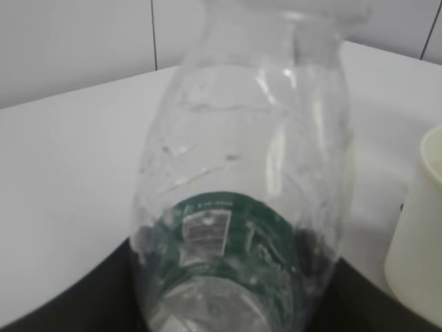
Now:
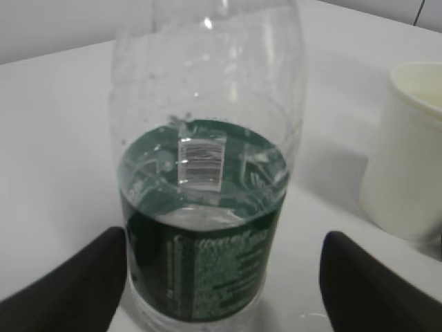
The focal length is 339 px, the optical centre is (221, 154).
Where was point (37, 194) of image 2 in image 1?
[6, 265]
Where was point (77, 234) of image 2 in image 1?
hidden
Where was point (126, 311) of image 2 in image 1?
out of view
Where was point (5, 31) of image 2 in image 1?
out of view
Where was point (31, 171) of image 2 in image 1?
[3, 236]
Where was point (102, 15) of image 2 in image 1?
[99, 59]
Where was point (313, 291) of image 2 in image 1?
out of view
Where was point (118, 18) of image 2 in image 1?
[115, 61]
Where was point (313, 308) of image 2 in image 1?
out of view
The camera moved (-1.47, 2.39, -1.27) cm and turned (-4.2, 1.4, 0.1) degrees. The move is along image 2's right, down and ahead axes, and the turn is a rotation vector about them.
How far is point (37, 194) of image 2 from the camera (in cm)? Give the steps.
Same point in image 1: (6, 265)
Lens distortion: small
Corrected for the turn = (6, 265) rotated by (4.2, -1.4, -0.1) degrees = (-1, 240)
Shift in y = 240 − 194 = 46 px
Pixels from centre = 240 − 154 = 86 px
Depth = (focal length × move down − pixels from centre × move ahead) / shift = (339 × 2.39 − 86 × (-1.27)) / 46 = (810.21 − (-109.22)) / 46 = 919.43 / 46 = 20.0 cm
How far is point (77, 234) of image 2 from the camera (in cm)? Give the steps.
Same point in image 1: hidden, so can't triangulate
Estimated depth ≈ 18.3 cm
